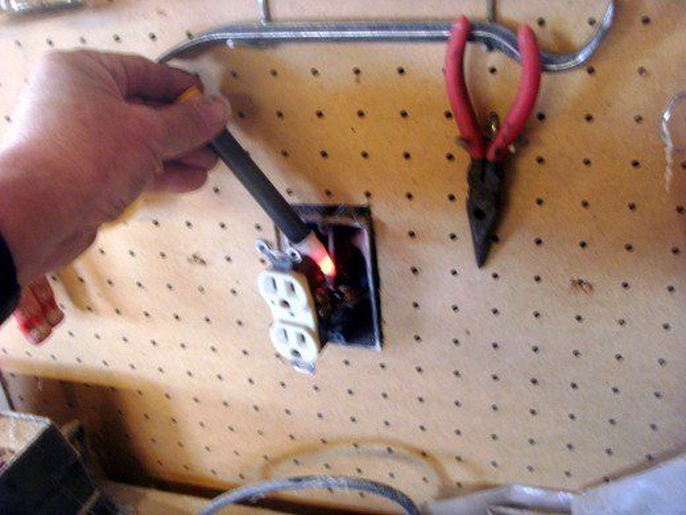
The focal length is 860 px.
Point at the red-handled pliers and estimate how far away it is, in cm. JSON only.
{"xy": [472, 132], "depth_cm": 46.6}
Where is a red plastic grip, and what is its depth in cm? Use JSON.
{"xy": [461, 89], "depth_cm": 45.6}
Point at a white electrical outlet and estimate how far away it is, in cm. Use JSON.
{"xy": [292, 316], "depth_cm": 53.8}
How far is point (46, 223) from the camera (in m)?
0.44
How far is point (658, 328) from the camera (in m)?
0.51
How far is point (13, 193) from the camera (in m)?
0.42
